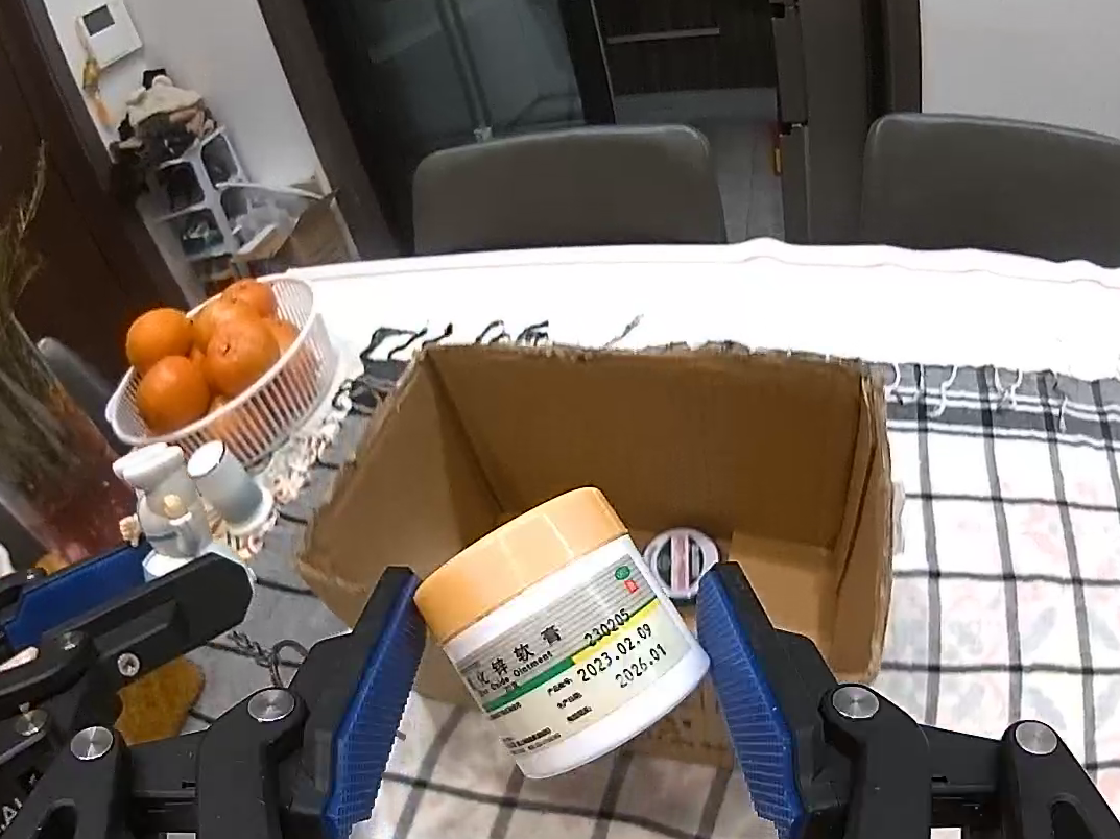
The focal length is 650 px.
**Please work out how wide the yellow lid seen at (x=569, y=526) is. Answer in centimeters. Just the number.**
1.0

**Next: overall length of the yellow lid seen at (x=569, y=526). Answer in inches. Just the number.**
1.4

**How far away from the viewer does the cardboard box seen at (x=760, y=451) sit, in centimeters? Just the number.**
31.7

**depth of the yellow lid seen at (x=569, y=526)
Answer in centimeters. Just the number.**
10.1

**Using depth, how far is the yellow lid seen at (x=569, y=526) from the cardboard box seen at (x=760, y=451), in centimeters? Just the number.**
23.9

